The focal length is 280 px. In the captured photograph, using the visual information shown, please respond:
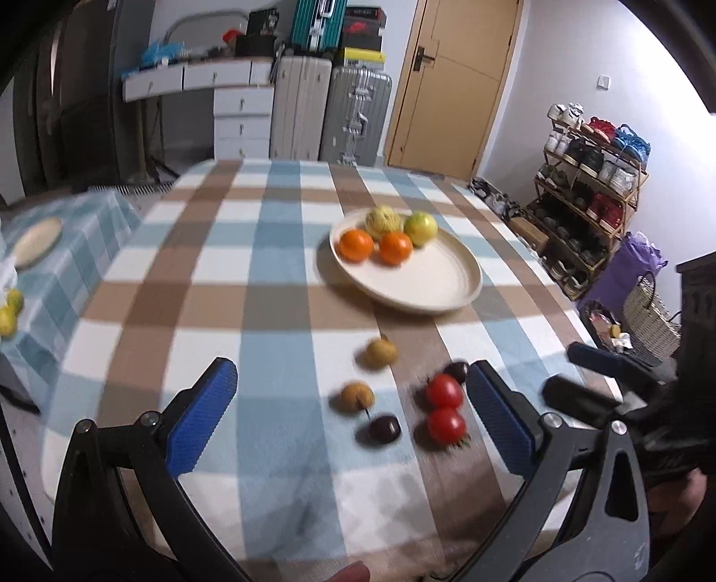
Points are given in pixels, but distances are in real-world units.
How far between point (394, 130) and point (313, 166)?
6.444ft

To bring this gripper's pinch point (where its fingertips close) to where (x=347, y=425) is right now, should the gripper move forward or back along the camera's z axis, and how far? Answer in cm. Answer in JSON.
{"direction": "forward", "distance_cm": 8.5}

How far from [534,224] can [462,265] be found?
1.735 metres

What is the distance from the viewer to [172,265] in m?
0.316

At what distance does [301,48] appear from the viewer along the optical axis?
4.306 ft

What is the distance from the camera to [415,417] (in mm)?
230

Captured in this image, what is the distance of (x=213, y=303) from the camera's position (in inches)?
11.30

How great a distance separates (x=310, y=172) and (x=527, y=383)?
1.989 feet

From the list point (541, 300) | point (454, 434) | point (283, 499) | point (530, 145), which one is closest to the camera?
point (283, 499)

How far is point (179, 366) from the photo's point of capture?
0.721 feet

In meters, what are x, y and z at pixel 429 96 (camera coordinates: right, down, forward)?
(0.716, -1.681, 2.018)

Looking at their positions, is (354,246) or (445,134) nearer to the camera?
(354,246)

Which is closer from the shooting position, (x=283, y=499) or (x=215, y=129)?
(x=283, y=499)

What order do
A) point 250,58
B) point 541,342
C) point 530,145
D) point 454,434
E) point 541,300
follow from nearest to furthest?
point 454,434 < point 541,342 < point 541,300 < point 250,58 < point 530,145

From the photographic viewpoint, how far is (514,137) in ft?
6.887

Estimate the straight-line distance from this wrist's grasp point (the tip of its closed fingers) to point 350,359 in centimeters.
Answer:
14.5

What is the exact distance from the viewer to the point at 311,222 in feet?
1.469

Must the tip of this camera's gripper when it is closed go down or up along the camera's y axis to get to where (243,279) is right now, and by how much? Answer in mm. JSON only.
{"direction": "up", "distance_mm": 37}

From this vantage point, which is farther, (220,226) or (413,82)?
(413,82)

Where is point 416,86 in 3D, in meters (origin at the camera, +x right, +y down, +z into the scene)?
(0.581, -1.726, 1.951)

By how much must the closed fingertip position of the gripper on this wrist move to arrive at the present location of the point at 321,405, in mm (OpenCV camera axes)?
(-25, 75, 96)

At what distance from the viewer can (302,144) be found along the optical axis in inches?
65.87

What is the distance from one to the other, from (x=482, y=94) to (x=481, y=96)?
0.028 meters

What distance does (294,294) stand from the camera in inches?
12.65

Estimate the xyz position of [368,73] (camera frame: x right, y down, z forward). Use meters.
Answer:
(0.116, -1.331, 1.400)

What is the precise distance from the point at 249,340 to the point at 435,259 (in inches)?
11.89

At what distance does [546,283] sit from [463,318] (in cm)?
27.3
